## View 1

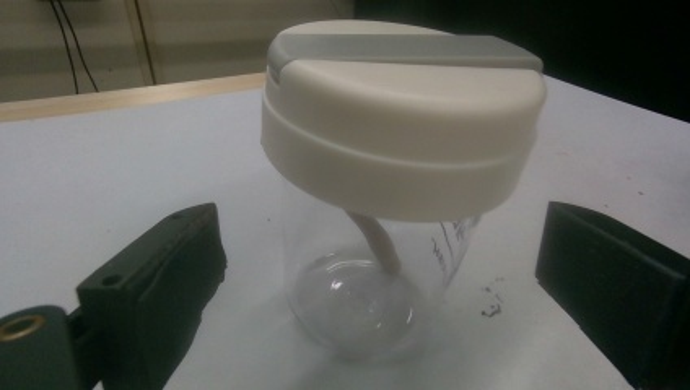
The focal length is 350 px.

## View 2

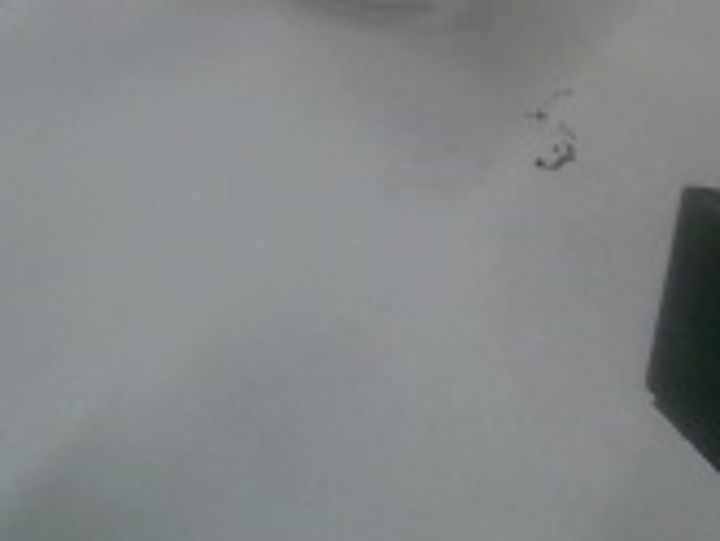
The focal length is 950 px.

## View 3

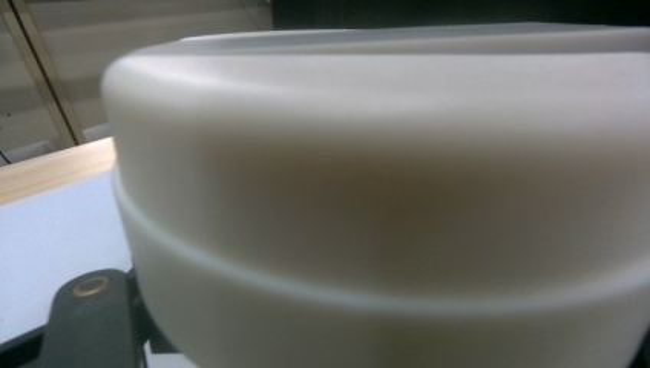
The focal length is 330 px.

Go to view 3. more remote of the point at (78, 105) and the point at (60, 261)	the point at (78, 105)
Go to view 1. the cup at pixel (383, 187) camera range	0.082 meters
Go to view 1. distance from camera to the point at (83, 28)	1.097 meters
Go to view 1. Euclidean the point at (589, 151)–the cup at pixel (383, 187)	0.330 meters
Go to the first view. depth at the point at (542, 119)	0.376 meters
